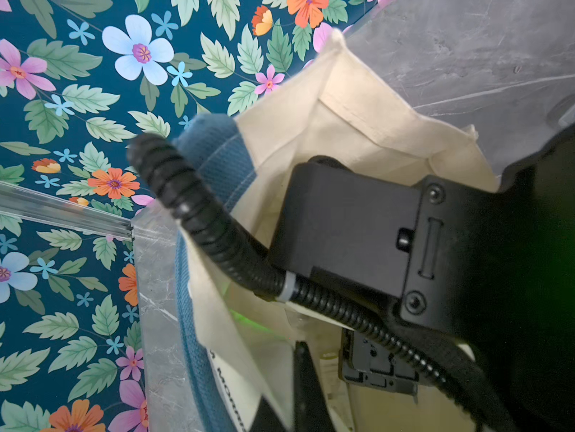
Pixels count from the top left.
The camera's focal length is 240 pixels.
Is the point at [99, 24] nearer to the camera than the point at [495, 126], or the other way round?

The point at [495, 126]

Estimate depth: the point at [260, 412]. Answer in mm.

62 millimeters

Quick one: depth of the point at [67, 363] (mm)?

428 millimeters

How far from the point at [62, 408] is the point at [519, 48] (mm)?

814 millimeters

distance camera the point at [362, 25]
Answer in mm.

420 millimeters

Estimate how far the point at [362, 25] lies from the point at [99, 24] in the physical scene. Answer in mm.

399 millimeters

